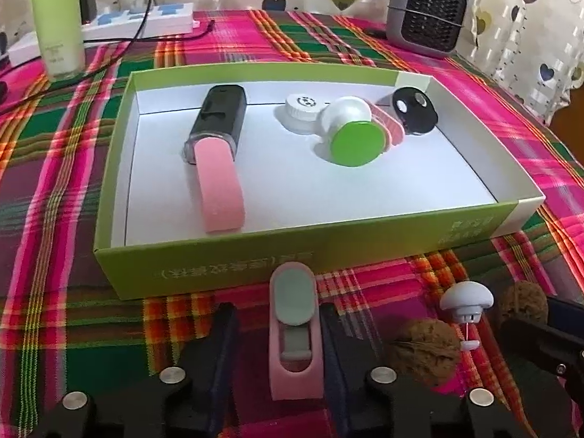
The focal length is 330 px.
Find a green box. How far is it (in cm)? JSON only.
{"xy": [144, 200], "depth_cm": 15.9}
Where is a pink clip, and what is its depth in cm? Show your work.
Pixel: (295, 354)
Endpoints: (269, 331), (320, 329)
Size in the image = √((320 − 269)² + (331 − 329)²) = 51 px
True size ≈ 1.7 cm
Depth = focal length × true size ÷ size in the image = 330 × 1.7 ÷ 51 = 11.0 cm
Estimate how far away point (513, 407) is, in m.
0.107
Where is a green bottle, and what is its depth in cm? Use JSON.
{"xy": [56, 10], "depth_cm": 19.4}
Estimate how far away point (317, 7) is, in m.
0.486
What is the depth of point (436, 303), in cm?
14.1
